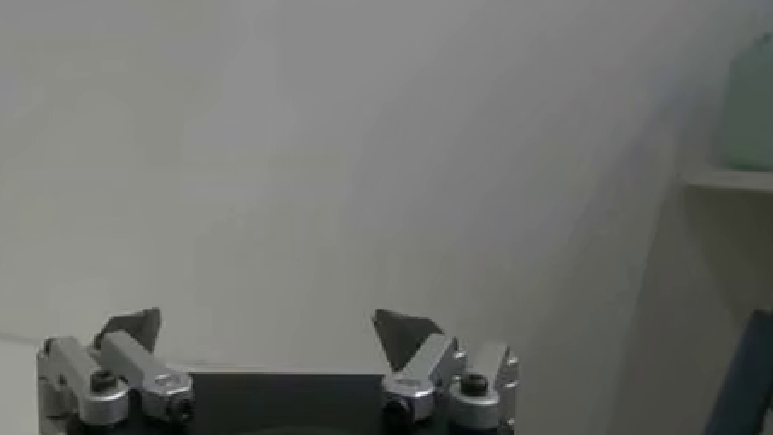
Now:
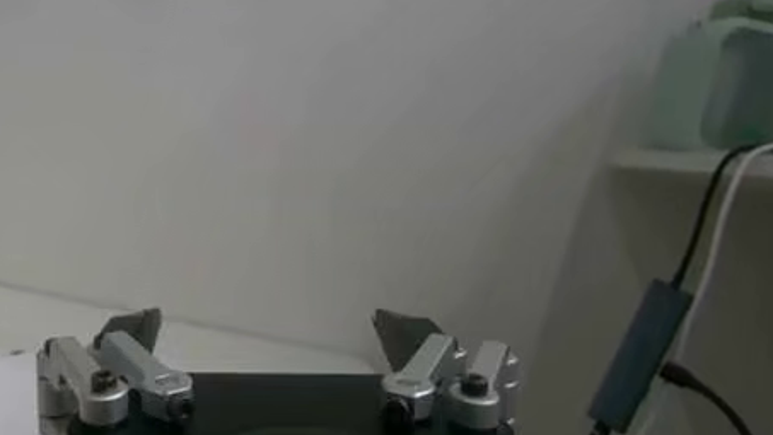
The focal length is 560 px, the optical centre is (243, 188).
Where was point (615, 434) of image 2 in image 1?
out of view
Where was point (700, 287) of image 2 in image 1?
out of view
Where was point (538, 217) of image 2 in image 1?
[610, 242]
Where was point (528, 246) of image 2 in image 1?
[602, 272]
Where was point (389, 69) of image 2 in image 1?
[445, 108]
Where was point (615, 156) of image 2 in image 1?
[685, 173]
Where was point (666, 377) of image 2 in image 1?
out of view
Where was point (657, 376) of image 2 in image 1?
[771, 410]
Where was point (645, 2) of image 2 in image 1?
[702, 17]
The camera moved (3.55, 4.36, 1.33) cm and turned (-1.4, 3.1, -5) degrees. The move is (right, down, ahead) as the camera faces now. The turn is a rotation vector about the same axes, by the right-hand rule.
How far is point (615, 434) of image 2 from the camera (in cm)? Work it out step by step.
Match in image 1: out of view, so can't triangulate
Estimated depth ≈ 44.0 cm
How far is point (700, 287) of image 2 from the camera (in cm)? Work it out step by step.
Match in image 1: out of view, so can't triangulate
Estimated depth ≈ 42.1 cm
